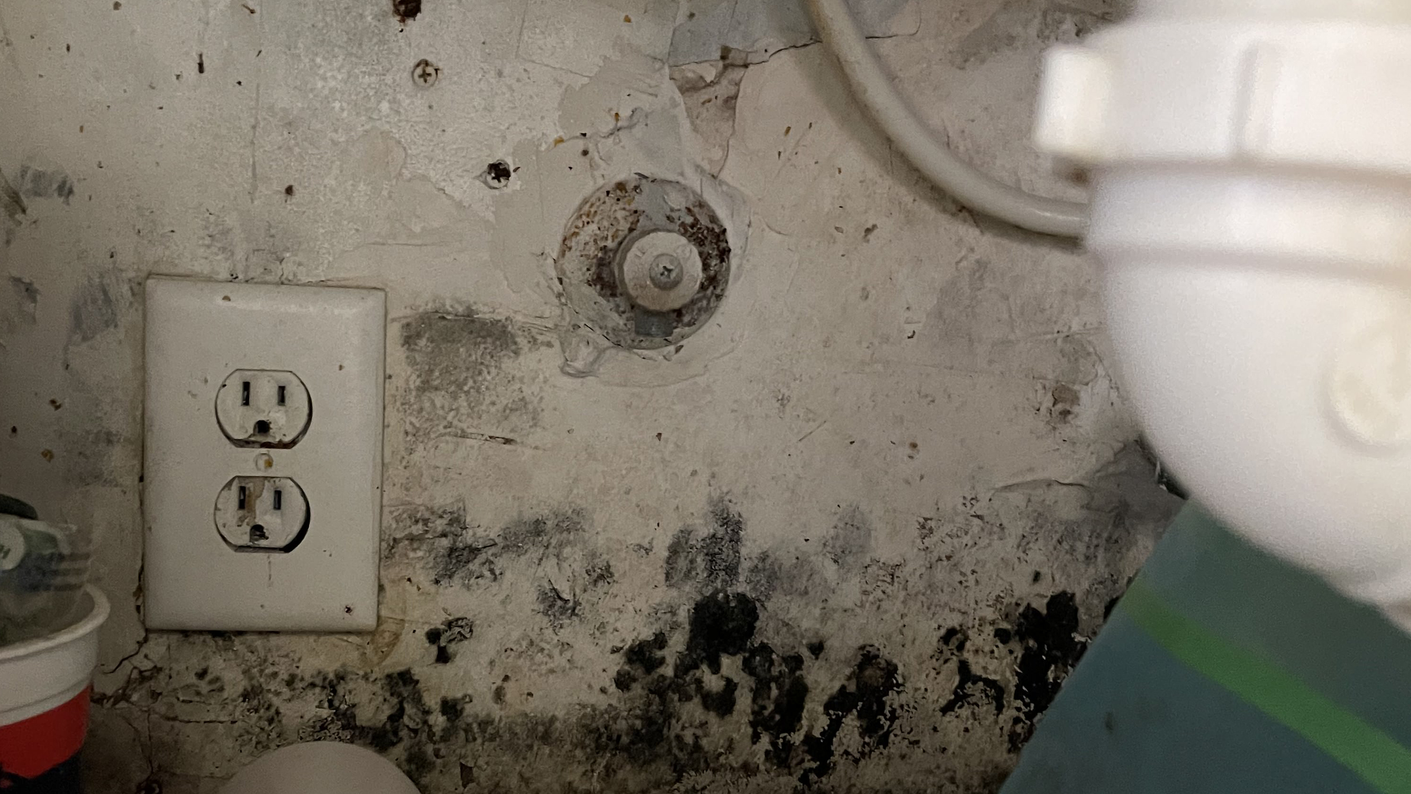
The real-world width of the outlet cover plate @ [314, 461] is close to 3.3 in.
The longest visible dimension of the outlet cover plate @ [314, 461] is 4.7 in.
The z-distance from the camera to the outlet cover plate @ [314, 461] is 22.6 in.
